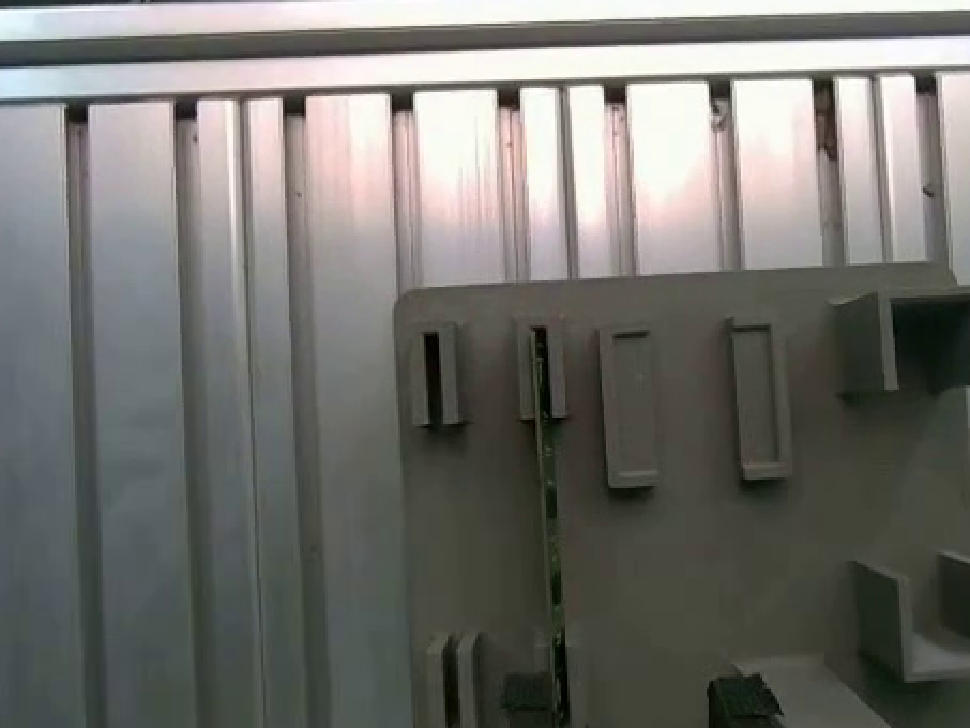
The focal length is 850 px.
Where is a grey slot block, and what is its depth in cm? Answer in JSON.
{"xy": [964, 641], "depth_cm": 28.6}
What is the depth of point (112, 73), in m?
0.31
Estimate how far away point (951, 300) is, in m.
0.28
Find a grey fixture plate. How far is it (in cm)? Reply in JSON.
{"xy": [718, 527], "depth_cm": 30.5}
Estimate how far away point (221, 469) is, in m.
0.31
